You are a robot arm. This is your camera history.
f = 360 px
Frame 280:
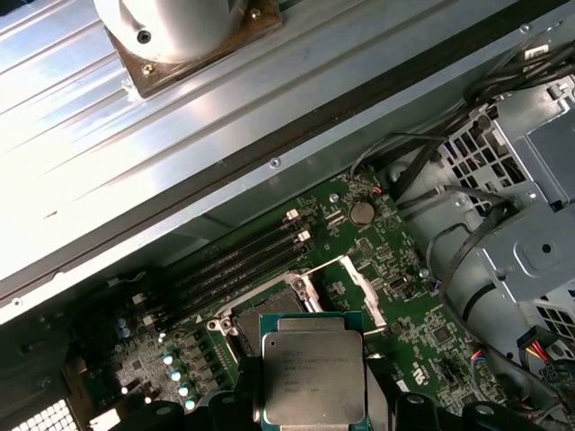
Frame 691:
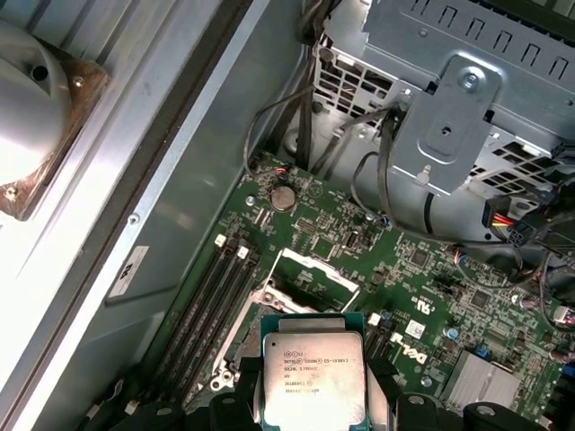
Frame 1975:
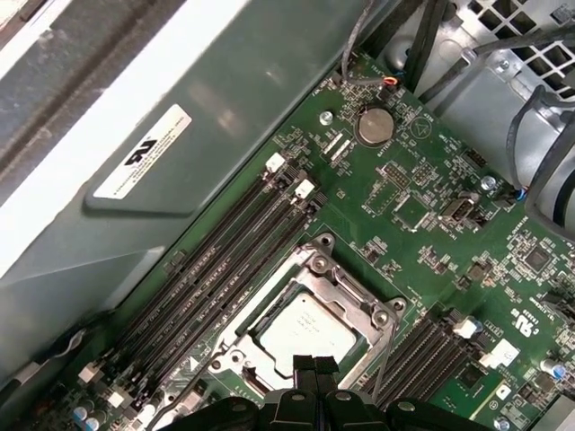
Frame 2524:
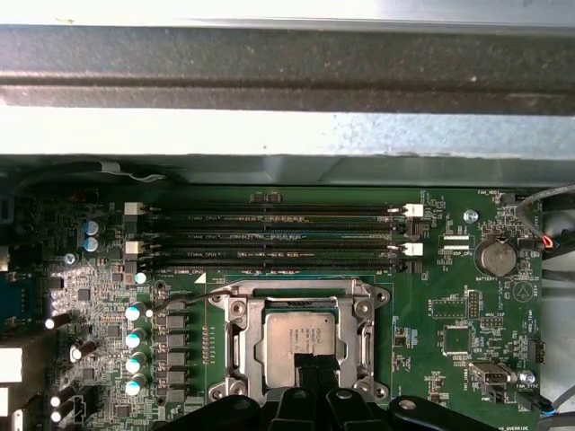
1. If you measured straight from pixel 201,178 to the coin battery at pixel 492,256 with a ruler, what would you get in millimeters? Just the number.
169
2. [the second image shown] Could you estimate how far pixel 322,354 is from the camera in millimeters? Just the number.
144
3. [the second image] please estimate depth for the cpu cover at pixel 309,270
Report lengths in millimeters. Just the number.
294
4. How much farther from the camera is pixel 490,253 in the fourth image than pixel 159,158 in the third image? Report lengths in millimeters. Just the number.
99
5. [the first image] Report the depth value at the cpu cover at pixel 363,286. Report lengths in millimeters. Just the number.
305
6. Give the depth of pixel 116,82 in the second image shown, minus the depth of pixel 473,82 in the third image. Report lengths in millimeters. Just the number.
120
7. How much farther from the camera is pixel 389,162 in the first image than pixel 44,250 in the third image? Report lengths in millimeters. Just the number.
248
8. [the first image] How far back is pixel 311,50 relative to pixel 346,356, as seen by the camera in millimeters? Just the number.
195
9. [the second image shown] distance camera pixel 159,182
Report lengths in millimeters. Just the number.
153
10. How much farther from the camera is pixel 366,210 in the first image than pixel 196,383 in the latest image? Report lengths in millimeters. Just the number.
106
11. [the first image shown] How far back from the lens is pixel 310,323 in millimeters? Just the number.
155
